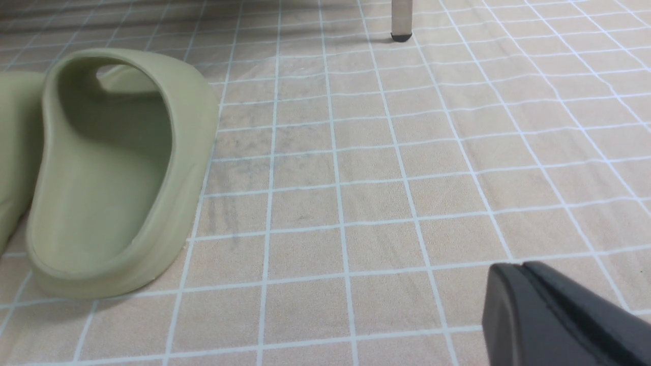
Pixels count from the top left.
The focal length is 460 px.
- point <112, 227> camera distance: 293 millimeters
- depth gap point <591, 102> vs point <236, 283>: 109 millimeters
- nearest pick (point <37, 81>, point <77, 271>): point <77, 271>
- distance camera to point <175, 347>: 249 millimeters
- point <42, 174> depth (from camera): 298 millimeters
- est. distance point <591, 102> to point <236, 283>: 322 millimeters
- straight-line distance point <112, 227> to point <37, 81>: 152 millimeters
- point <175, 347> / point <42, 174> distance: 147 millimeters
